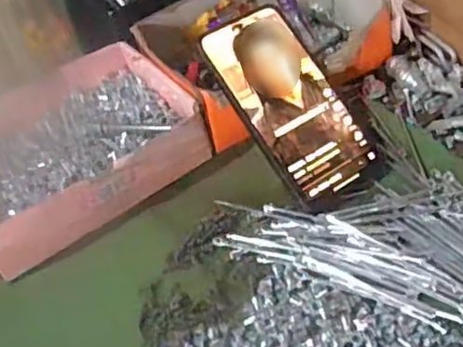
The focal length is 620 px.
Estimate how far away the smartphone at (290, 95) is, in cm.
46.9
